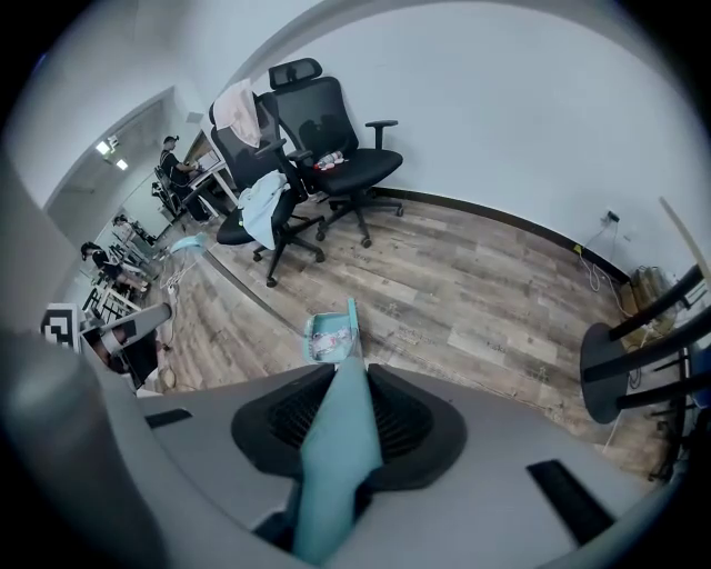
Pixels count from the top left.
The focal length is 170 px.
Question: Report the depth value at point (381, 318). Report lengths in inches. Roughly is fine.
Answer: approximately 32 in

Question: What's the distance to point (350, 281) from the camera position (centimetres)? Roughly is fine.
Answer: approximately 98 cm

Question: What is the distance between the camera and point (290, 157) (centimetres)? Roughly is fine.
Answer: approximately 66 cm

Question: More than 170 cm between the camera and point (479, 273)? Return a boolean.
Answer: false

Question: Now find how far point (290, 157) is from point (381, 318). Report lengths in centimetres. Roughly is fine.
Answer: approximately 90 cm

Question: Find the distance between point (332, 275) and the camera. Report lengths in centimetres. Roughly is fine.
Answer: approximately 104 cm

